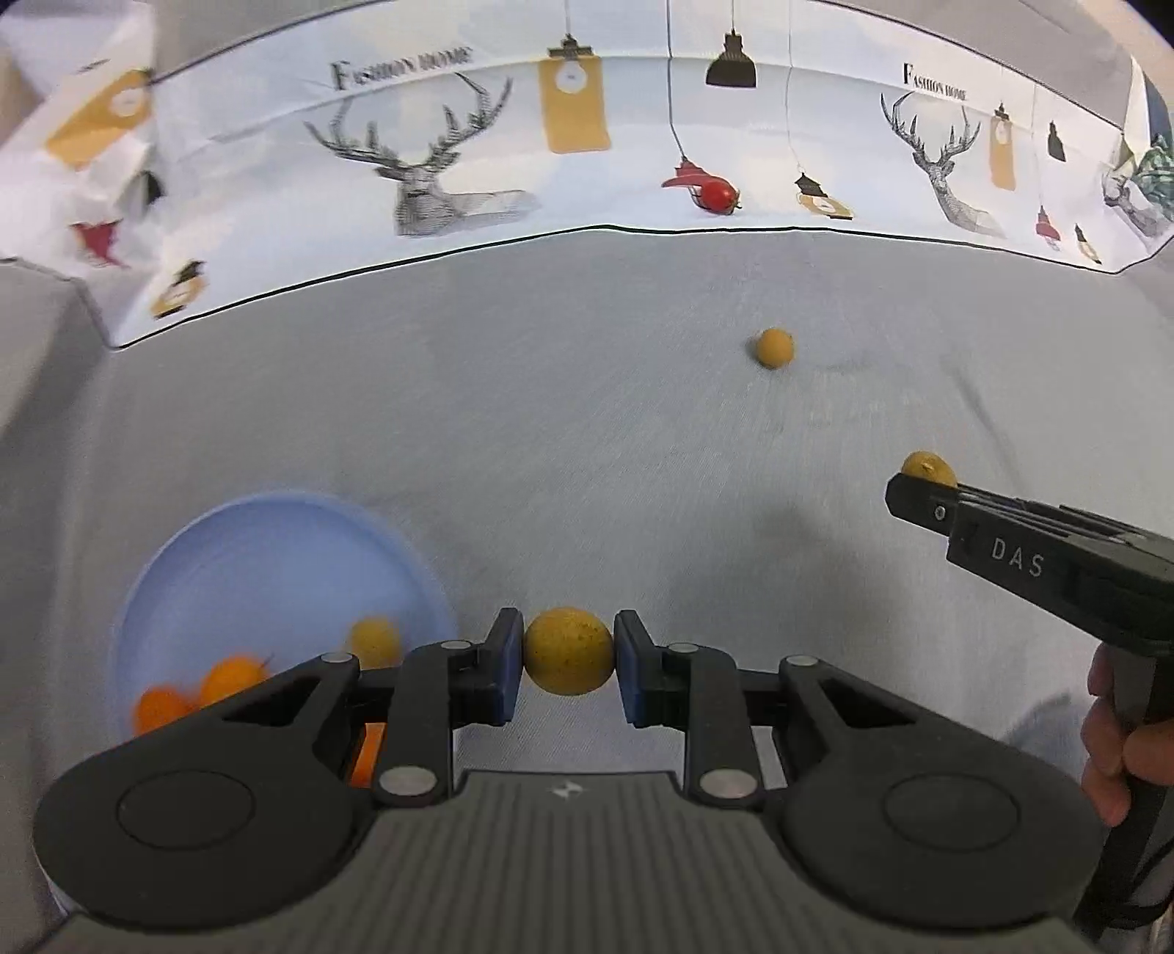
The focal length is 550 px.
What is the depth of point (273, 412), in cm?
29.8
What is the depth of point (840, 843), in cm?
4.7
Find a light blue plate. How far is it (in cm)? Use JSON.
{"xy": [271, 577], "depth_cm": 23.9}
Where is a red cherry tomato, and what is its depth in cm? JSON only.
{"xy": [715, 197], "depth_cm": 40.3}
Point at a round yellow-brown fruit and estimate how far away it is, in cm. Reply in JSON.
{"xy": [569, 654], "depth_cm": 12.6}
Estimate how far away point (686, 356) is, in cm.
33.0
